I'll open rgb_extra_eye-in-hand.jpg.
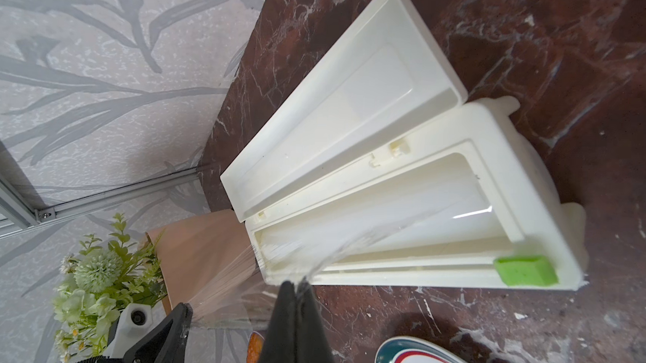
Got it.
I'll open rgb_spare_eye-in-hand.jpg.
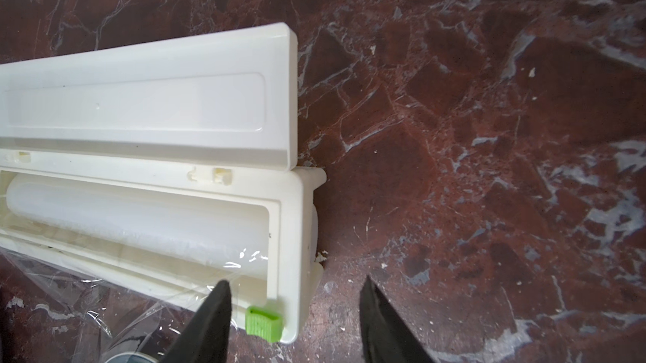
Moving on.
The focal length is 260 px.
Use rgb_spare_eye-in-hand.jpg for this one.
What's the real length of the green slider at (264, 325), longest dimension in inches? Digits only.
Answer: 0.9
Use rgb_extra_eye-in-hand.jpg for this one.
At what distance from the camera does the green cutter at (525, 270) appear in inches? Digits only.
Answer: 4.9
